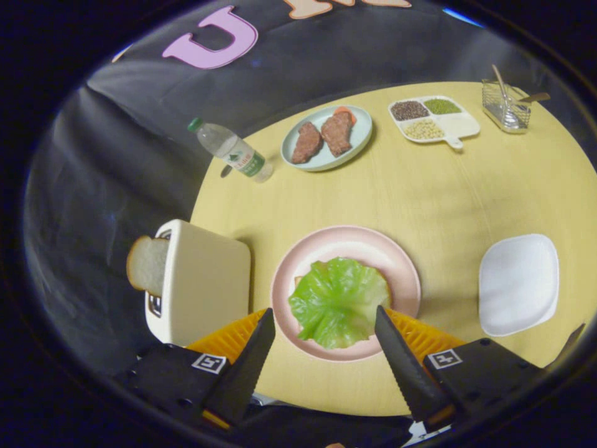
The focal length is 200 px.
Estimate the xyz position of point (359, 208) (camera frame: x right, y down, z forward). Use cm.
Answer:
(9.6, -2.8, 31.4)

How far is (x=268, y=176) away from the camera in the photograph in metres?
0.468

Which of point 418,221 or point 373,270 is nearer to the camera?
point 373,270

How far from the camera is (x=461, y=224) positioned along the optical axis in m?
0.214

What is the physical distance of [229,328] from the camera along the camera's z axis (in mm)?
108

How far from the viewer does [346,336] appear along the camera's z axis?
216 millimetres

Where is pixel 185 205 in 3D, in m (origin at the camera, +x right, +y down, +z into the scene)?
(-0.495, -0.094, 0.790)

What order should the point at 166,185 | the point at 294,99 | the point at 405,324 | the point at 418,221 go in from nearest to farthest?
the point at 405,324 < the point at 418,221 < the point at 294,99 < the point at 166,185

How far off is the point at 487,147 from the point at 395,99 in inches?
10.51

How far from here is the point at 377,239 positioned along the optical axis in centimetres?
25.4

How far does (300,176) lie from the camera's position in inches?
16.36

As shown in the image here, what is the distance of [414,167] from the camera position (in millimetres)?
285

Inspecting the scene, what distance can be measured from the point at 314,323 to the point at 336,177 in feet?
0.932

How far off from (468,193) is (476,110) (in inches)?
10.63

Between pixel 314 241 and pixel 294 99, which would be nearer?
pixel 314 241

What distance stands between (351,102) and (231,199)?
1.447 ft

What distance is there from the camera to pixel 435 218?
24.0cm
